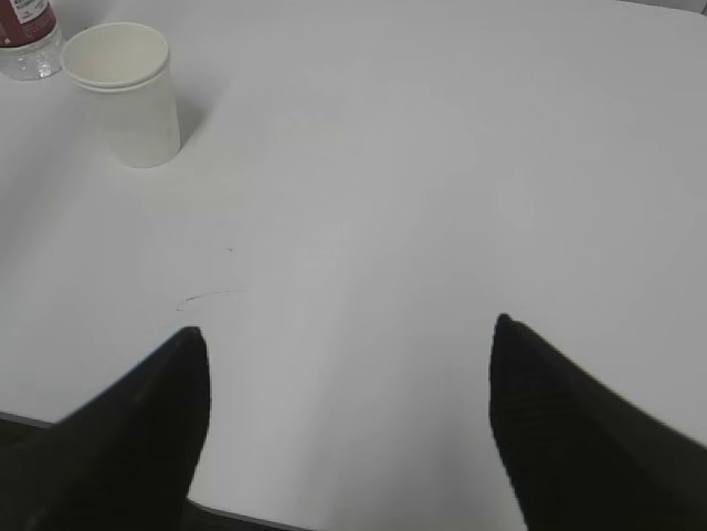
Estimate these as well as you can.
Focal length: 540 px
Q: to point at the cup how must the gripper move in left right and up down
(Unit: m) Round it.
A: 0.15 left / 0.01 up
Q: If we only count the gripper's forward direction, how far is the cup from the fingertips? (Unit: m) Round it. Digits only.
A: 0.29
